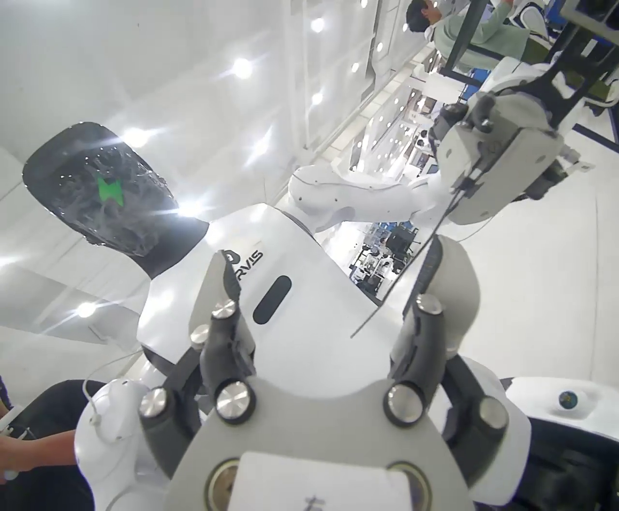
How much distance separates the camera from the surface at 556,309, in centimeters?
120.7 centimeters
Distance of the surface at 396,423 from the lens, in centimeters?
5.3 centimeters
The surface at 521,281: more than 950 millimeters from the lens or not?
Yep
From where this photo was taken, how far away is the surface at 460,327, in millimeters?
81 millimeters
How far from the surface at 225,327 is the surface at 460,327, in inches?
3.3 inches
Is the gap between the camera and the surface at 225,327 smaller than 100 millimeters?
Yep
